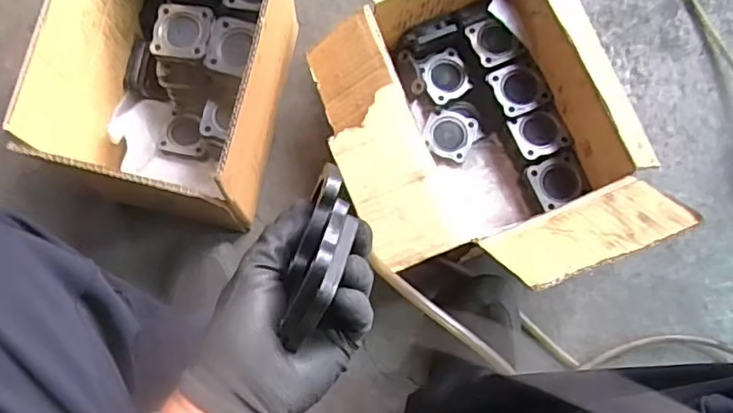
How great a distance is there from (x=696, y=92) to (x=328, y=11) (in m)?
0.549

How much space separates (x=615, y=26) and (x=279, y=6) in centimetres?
51.1

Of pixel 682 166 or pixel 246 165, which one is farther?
pixel 682 166

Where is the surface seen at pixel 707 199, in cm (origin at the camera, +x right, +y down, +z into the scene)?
(46.5, -0.9, 80.3)

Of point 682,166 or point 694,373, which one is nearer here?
point 694,373

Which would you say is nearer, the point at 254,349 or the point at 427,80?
the point at 254,349

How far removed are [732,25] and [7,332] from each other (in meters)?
0.986

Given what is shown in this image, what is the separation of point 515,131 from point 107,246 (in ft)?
1.868

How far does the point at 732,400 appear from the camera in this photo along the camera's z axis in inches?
14.28

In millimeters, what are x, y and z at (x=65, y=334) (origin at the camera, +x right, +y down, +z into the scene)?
(-176, 74, 343)

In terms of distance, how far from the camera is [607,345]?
0.758 meters

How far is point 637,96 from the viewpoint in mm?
848

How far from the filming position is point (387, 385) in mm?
755

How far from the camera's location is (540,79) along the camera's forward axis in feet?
2.555

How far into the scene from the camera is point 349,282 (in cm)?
33.9

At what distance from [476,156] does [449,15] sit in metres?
0.194

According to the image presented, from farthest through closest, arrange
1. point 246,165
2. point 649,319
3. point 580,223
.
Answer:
point 649,319, point 246,165, point 580,223

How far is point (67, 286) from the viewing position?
36.2cm

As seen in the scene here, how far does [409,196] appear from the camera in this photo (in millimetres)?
652

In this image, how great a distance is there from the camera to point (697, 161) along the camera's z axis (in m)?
0.818

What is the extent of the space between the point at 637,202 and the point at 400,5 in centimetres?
36.1

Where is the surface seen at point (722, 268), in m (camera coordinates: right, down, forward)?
(0.464, 0.081, 0.766)

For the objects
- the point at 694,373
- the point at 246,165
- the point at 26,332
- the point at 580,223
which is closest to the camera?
the point at 26,332
